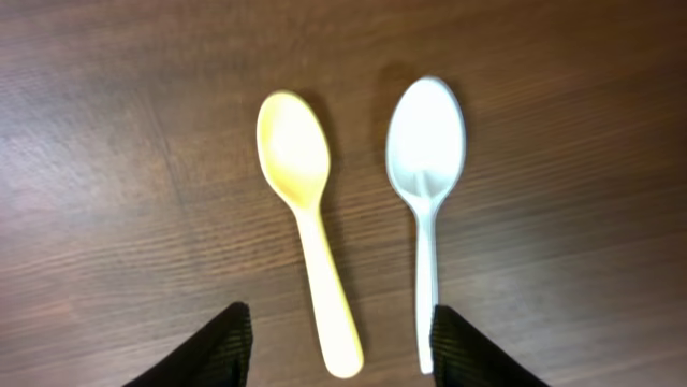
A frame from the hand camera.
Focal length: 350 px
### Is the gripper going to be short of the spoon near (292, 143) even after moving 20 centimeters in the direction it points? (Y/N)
N

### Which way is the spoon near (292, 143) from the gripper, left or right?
left

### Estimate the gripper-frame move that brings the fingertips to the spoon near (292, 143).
left 2.3 centimeters, up 2.3 centimeters, forward 8.9 centimeters

